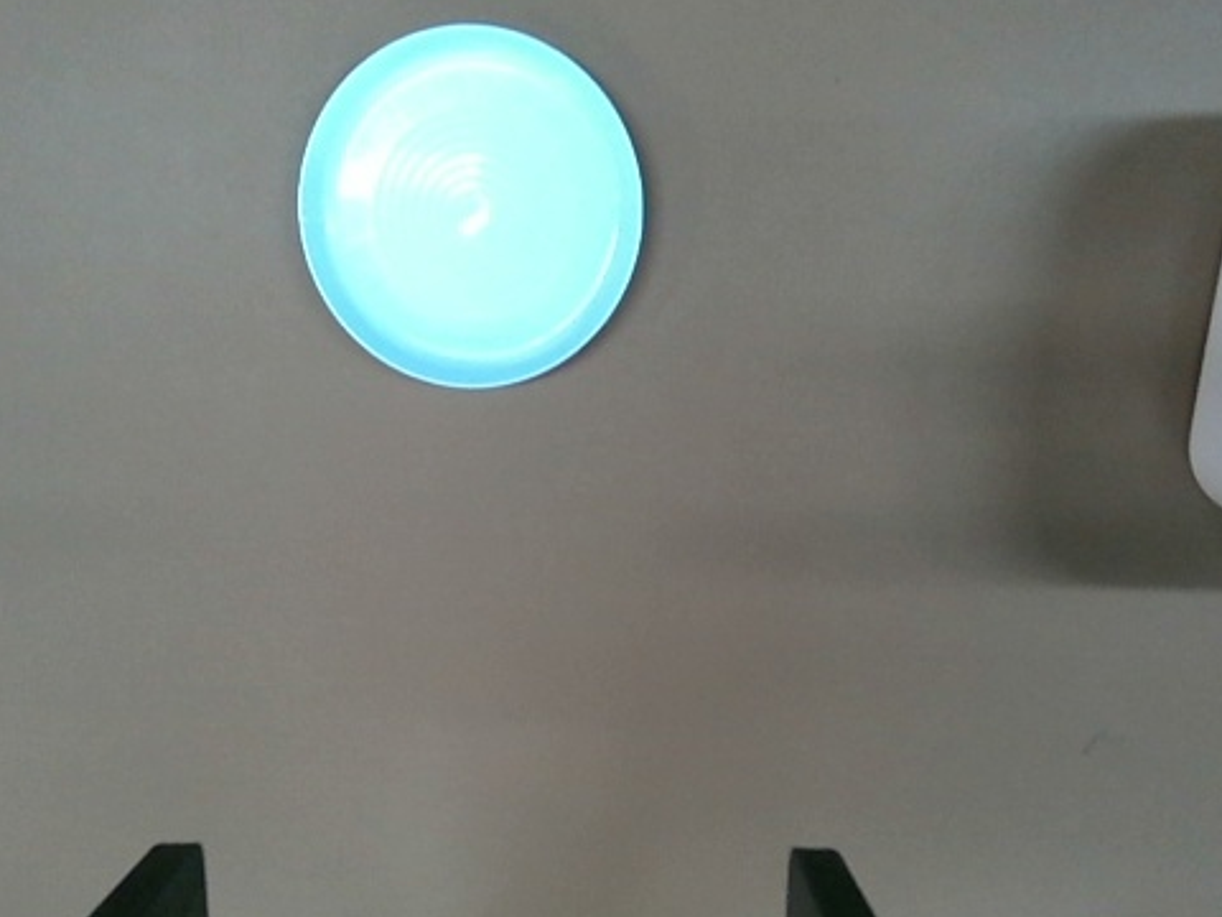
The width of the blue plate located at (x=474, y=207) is 18.4cm.
